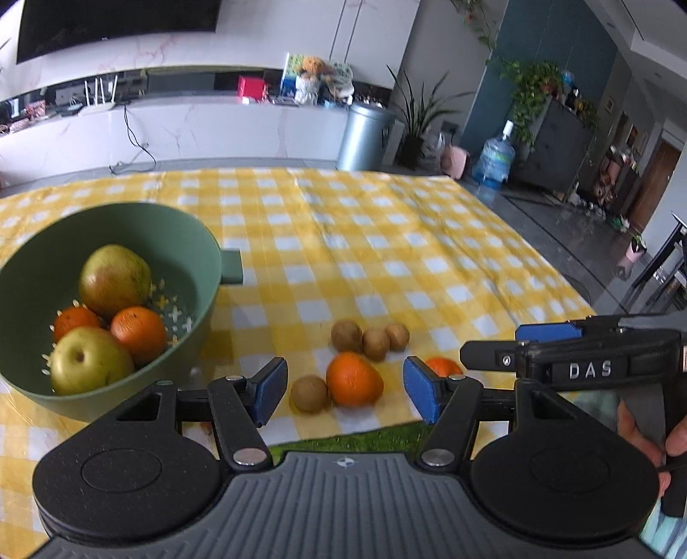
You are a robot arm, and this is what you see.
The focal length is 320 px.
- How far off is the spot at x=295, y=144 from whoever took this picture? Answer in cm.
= 165.8
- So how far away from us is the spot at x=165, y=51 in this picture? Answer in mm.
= 1166
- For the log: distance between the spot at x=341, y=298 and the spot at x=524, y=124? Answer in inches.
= 110.2
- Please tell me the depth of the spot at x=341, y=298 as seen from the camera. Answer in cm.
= 33.2
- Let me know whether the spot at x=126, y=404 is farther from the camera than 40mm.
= Yep
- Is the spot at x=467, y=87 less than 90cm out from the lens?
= Nope
